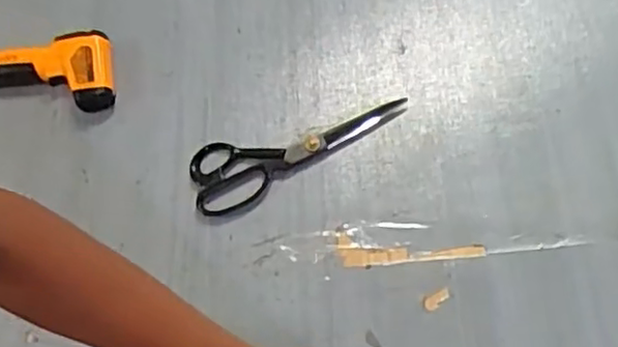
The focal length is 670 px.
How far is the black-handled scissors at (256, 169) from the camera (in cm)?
73.0
